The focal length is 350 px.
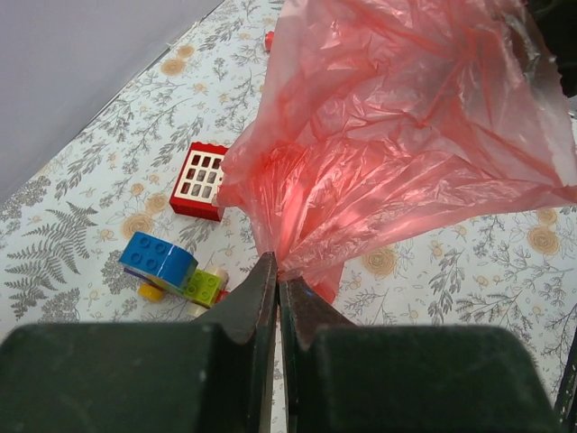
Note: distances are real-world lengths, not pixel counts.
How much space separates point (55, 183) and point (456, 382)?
573 mm

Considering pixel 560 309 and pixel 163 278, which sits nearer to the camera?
pixel 163 278

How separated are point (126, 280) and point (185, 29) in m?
0.460

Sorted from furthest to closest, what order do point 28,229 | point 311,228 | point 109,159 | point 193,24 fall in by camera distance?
1. point 193,24
2. point 109,159
3. point 28,229
4. point 311,228

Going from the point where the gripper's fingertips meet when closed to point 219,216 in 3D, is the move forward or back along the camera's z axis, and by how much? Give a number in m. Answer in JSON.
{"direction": "forward", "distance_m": 0.309}

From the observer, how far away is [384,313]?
0.418 meters

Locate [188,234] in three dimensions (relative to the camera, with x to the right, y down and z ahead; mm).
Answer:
(-120, 20, 459)

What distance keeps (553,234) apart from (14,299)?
687 mm

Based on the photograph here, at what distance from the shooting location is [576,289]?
430 mm

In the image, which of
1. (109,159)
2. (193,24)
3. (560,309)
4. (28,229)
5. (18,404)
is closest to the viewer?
(18,404)

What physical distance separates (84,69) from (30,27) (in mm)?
90

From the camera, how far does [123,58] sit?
565 millimetres

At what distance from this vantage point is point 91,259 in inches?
17.53

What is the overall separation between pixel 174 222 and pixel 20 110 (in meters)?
0.252

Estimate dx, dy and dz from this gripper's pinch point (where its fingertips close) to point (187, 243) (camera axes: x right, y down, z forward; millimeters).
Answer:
(-120, 12, 306)

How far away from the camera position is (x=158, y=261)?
1.027ft

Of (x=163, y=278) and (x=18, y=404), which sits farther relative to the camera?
(x=163, y=278)

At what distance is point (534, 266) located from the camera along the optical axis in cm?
44.2

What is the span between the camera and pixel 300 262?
5.32 inches

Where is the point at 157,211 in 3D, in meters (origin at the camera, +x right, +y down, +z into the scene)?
(-0.166, -0.011, 0.474)

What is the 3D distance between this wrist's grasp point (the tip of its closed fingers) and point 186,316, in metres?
0.304

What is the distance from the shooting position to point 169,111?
0.546m

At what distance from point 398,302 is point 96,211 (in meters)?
0.407

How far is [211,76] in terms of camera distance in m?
0.577

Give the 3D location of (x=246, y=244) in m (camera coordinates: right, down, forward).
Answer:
(-0.045, 0.031, 0.455)

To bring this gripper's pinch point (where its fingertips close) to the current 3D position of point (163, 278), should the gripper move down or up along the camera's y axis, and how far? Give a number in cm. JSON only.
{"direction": "down", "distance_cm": 3.3}

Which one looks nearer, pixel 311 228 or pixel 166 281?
pixel 311 228
